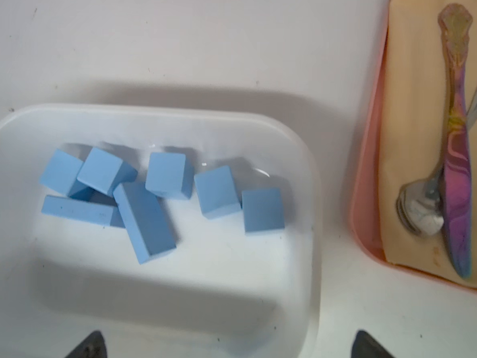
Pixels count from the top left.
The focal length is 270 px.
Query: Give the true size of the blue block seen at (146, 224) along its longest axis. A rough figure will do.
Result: The object referred to as the blue block seen at (146, 224) is roughly 0.06 m long.
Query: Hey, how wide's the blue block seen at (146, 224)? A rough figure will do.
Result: The blue block seen at (146, 224) has a width of 0.03 m.
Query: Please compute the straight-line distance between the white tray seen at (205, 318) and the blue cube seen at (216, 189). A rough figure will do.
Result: Taking depth into account, the white tray seen at (205, 318) and the blue cube seen at (216, 189) are 0.10 m apart.
